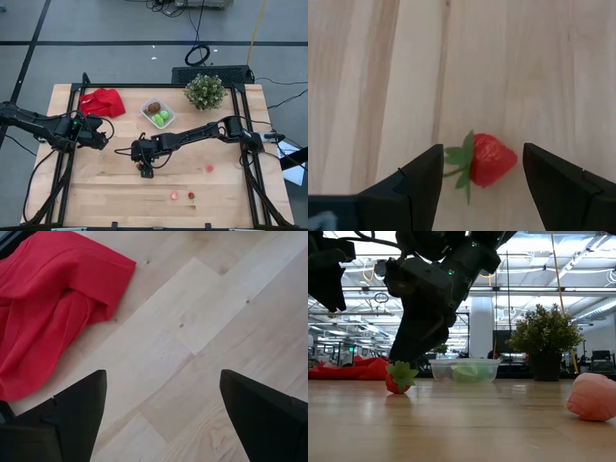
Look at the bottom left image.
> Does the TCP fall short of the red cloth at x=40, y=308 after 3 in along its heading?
yes
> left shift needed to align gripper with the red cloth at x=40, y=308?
yes
